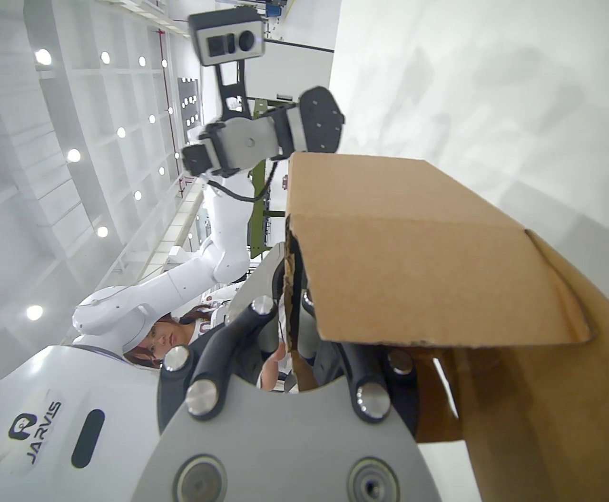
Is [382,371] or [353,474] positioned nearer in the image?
[353,474]

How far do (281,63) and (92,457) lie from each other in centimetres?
166.6

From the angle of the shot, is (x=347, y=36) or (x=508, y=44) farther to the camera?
(x=347, y=36)

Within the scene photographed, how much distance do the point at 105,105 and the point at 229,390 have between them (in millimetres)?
6046

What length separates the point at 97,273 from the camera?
419.5cm

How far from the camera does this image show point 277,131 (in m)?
0.226

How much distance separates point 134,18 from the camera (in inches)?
166.59

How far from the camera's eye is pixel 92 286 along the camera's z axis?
13.466ft

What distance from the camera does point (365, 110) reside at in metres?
0.343

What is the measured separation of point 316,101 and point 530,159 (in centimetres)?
16.2

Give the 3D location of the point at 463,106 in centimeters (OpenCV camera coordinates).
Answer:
(13.7, -11.1, 18.4)

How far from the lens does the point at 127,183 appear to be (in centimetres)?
471.7

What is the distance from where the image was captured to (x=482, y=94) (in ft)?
0.545

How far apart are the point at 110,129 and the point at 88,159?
790 mm

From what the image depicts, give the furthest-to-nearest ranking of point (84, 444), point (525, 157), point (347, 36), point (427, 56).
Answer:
point (347, 36), point (84, 444), point (427, 56), point (525, 157)

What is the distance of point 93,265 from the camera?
4132 millimetres

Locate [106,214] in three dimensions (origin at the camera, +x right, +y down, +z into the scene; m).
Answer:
(-3.849, -0.449, 4.277)
